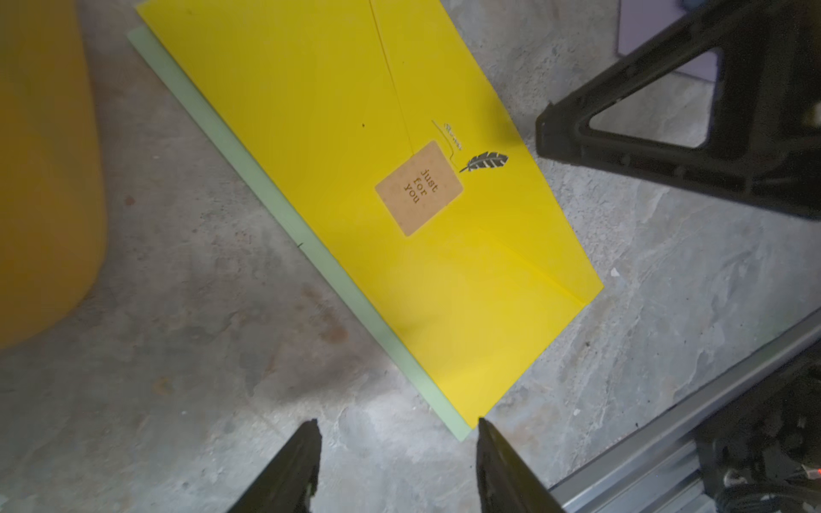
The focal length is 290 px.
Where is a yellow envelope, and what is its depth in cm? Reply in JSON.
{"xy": [335, 82], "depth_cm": 12.4}
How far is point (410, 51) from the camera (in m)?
0.13
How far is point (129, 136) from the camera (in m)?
0.11
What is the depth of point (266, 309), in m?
0.12
